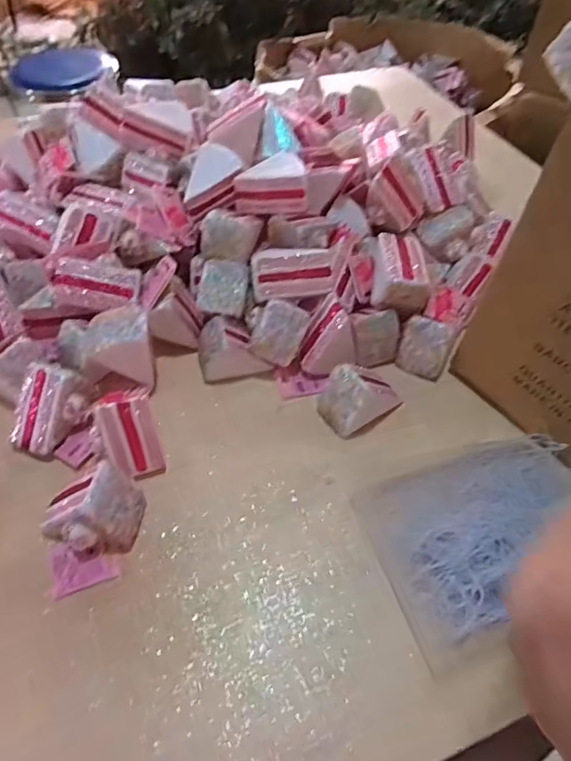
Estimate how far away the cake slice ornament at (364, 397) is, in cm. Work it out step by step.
Opposite edges: (325, 423), (381, 379)
Actual size ≈ 7.8 cm
Size in the image = √((381 - 325)² + (423 - 379)²) = 71 px
Focal length ≈ 480 px
Depth = focal length × actual size / size in the image = 480 × 7.8 / 71 = 52.7 cm
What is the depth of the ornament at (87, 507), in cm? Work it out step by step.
Opposite edges: (47, 508), (146, 508)
Actual size ≈ 8.8 cm
Size in the image = 146 - 47 = 99 px
Depth = focal length × actual size / size in the image = 480 × 8.8 / 99 = 42.7 cm
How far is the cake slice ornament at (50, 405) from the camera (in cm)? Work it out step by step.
Opposite edges: (65, 368), (33, 457)
Actual size ≈ 9.8 cm
Size in the image = √((65 - 33)² + (457 - 368)²) = 95 px
Depth = focal length × actual size / size in the image = 480 × 9.8 / 95 = 49.5 cm
